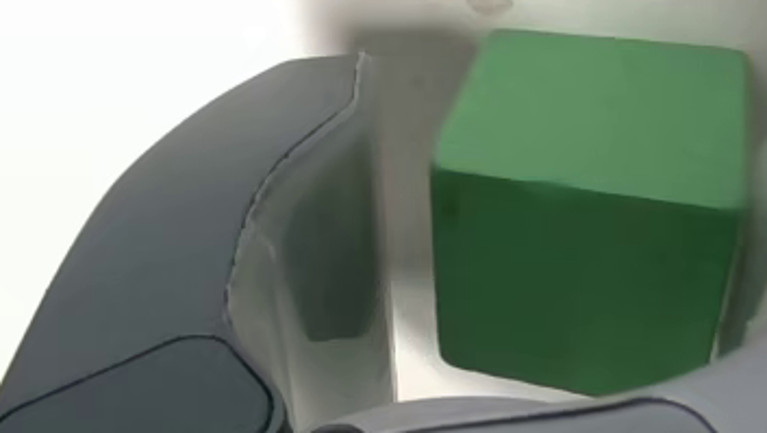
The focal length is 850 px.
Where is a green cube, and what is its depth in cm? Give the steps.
Location: (592, 157)
Opposite edges: (432, 202), (742, 228)
Apparent size = sqrt((742 - 432)^2 + (228 - 202)^2) = 311 px
True size: about 3.9 cm
Depth = focal length * true size / apparent size = 850 * 3.9 / 311 = 10.7 cm
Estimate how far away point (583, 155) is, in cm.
11.2
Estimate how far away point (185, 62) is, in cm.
17.0
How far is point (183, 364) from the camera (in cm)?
7.3
